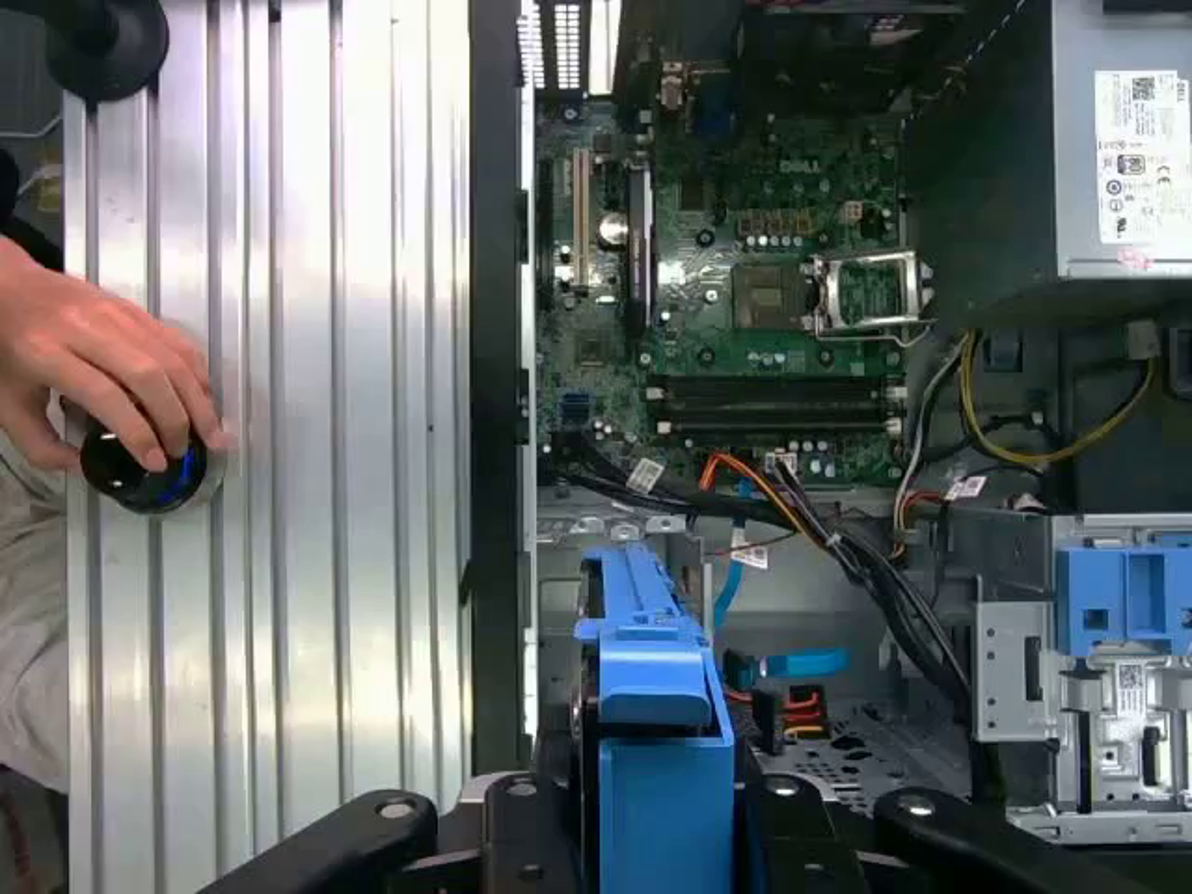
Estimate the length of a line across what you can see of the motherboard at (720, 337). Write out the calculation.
True size ≈ 19.8 cm
Edge pixels: (720, 138), (720, 449)
Size in the image = 449 - 138 = 311 px
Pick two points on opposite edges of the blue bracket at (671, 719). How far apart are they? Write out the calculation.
True size ≈ 2.0 cm
Edge pixels: (601, 726), (727, 714)
Size in the image = √((727 - 601)² + (726 - 714)²) = 127 px
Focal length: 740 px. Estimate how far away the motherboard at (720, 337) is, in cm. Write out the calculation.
Distance = focal length · true size / size in the image = 740 · 19.8 / 311 = 47.1 cm
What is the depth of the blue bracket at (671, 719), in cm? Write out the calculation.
Distance = focal length · true size / size in the image = 740 · 2.0 / 127 = 11.7 cm
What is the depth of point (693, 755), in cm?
11.3
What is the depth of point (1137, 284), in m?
0.341
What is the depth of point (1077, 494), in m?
0.456
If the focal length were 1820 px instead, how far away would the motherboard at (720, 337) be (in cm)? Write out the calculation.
Distance = focal length · true size / size in the image = 1820 · 19.8 / 311 = 115.9 cm
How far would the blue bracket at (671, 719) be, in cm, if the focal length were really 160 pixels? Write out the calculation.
Distance = focal length · true size / size in the image = 160 · 2.0 / 127 = 2.5 cm
